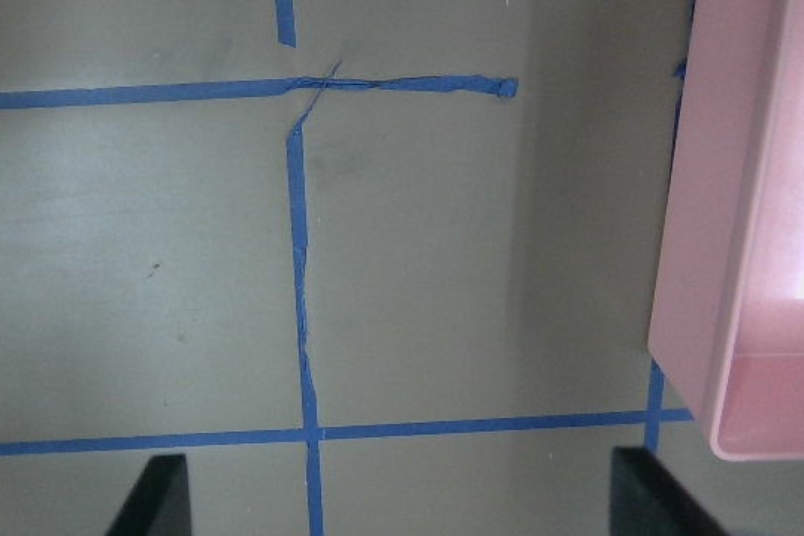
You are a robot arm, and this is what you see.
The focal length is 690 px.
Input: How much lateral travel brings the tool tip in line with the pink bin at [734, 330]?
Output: Right by 0.185 m.
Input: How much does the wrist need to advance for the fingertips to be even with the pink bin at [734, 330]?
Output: 0.192 m.
